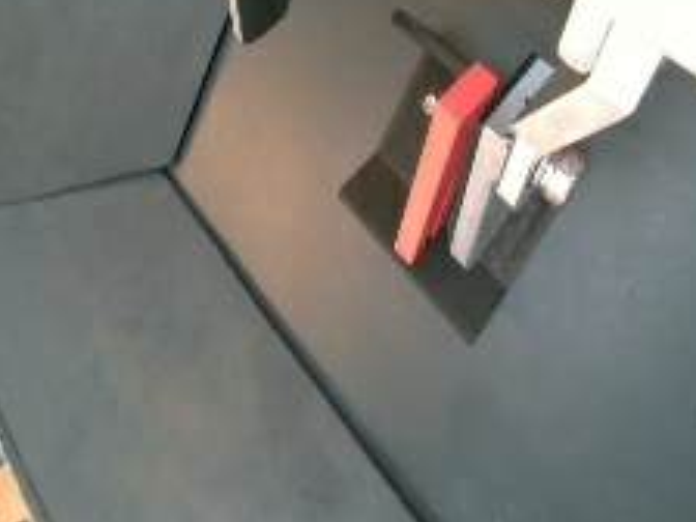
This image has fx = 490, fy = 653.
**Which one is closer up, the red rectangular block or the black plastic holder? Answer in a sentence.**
Between the black plastic holder and the red rectangular block, the nearer to the camera turns out to be the red rectangular block.

